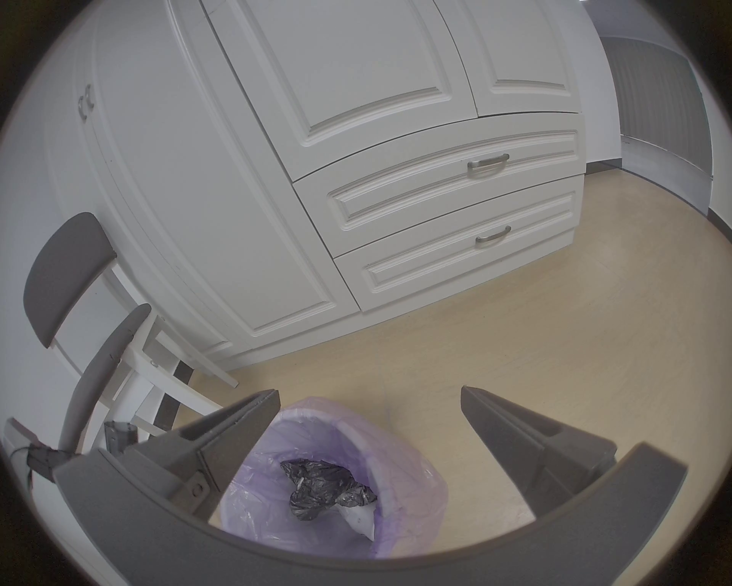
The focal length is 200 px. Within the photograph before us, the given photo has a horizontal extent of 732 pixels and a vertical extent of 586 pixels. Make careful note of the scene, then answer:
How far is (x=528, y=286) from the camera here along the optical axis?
0.48 m

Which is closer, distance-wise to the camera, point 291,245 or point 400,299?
point 291,245

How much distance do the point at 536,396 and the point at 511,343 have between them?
5.38 inches

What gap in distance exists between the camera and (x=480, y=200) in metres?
0.39

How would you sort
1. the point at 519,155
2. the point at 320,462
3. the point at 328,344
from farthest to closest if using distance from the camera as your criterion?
the point at 328,344, the point at 519,155, the point at 320,462

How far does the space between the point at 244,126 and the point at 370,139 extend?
234mm

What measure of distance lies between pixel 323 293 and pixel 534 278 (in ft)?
2.05

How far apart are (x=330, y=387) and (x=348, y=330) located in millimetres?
180

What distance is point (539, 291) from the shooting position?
45.2cm

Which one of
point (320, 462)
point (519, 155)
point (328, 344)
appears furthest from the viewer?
point (328, 344)

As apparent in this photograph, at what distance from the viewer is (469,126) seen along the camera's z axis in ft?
0.95

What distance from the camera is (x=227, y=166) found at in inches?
11.37

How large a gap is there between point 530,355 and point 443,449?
0.904 feet

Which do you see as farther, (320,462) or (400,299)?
(400,299)

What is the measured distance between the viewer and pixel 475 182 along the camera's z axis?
1.197 ft

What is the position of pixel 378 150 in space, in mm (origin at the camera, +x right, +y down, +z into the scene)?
(23, -261, 314)

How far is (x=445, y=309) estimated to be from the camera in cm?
55.1

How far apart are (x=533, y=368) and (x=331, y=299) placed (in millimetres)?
511

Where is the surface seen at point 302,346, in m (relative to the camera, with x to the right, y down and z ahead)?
(-0.215, 0.179, 0.636)

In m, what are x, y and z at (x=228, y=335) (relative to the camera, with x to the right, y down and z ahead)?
(-0.449, 0.138, 0.555)

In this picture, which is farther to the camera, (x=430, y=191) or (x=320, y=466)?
(x=430, y=191)

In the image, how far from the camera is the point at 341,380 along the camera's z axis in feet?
1.66

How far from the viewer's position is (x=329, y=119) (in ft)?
0.90
